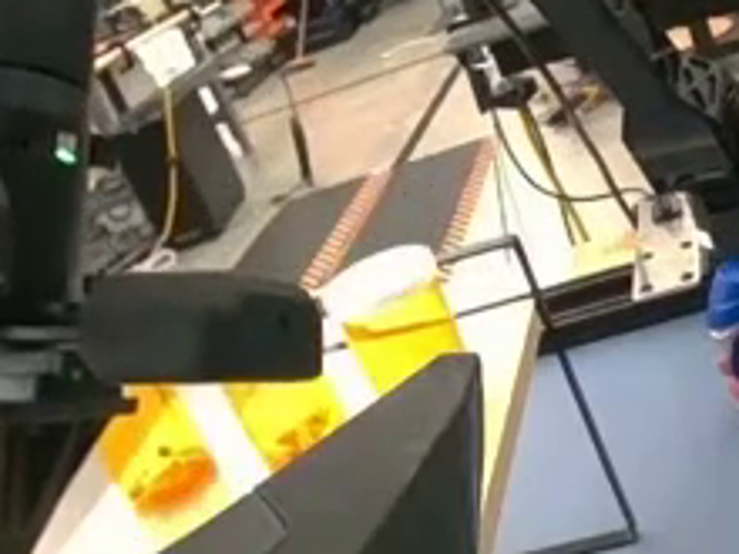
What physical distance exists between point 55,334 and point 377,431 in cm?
23.2

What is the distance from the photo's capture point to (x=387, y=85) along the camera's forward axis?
4.735 m

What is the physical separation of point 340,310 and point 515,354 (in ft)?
0.284

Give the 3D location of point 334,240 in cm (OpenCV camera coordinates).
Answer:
(-9.7, -12.2, 356.5)

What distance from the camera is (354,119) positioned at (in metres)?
4.613

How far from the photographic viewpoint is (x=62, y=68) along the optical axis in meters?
0.319

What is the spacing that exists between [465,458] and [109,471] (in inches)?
16.36

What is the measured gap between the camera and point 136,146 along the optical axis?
436.5cm

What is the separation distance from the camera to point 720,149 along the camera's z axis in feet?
2.146

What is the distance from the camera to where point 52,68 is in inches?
12.48

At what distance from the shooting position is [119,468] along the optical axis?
487 millimetres

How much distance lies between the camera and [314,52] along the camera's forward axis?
4.699 metres

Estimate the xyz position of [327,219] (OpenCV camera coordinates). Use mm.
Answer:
(-125, -197, 3763)

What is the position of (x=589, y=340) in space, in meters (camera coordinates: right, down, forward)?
(0.156, 0.045, 0.760)

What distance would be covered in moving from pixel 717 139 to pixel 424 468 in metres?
0.616

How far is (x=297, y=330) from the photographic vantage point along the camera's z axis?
0.983ft

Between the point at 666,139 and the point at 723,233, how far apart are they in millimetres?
93

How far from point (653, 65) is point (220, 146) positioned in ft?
13.059
